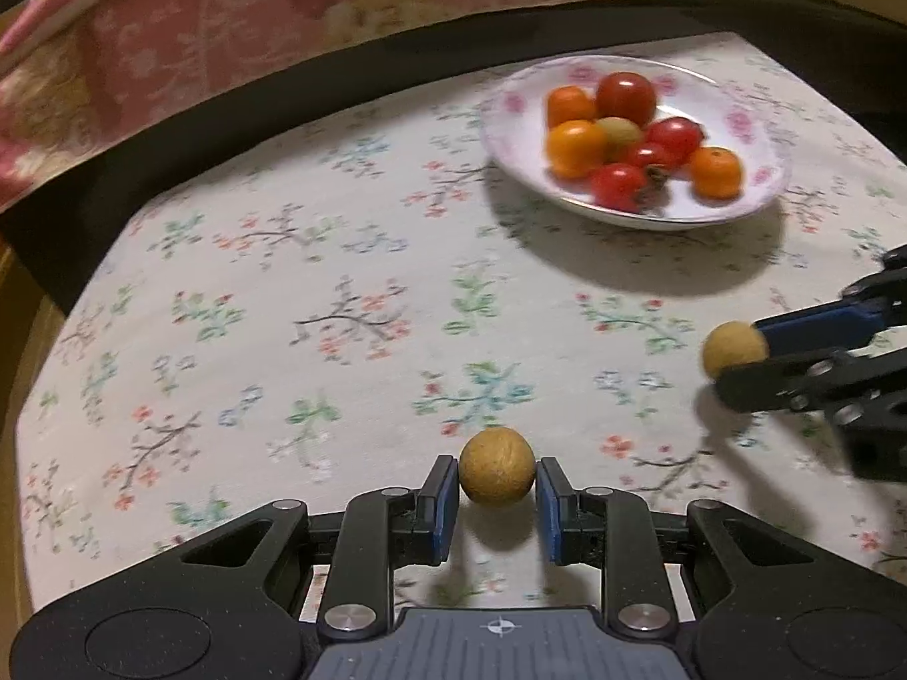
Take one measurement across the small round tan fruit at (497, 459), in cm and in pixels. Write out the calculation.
Physical size ≈ 2.4 cm
Opposite edges: (497, 426), (497, 506)
Size in the image = 506 - 426 = 80 px
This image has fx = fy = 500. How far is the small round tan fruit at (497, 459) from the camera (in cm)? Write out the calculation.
Depth = focal length * physical size / size in the image = 500 * 2.4 / 80 = 15.0 cm
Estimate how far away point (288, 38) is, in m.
0.27
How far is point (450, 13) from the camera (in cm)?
30.0
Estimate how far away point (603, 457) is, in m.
0.18
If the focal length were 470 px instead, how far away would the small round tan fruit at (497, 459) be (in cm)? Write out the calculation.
Depth = focal length * physical size / size in the image = 470 * 2.4 / 80 = 14.1 cm
